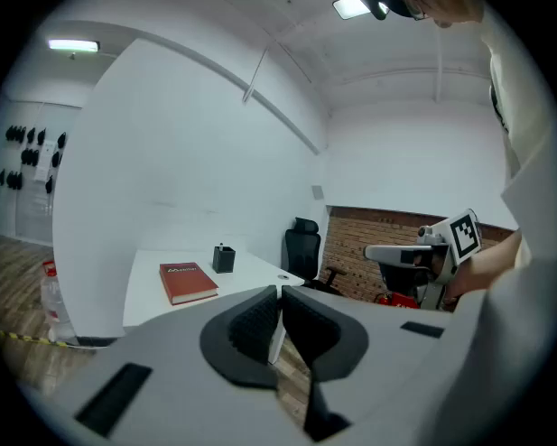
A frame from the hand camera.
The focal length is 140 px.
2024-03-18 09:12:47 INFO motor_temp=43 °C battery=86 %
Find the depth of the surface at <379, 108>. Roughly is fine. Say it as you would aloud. One hundred thirty centimetres
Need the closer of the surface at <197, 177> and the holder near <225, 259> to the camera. The holder near <225, 259>
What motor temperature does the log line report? The log line reports a motor temperature of 43 °C.
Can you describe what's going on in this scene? A gripper with dark fingers is pointed toward a white table in a bright, white-walled room, with a red book and a dark pen cup on the tabletop. On the right, a person's hand holds a white device with a black-and-white square marker on it. A black office chair and a brick wall section can be seen in the background.
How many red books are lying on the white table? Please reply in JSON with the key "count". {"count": 1}
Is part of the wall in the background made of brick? Yes, the lower part of the back wall is brick.
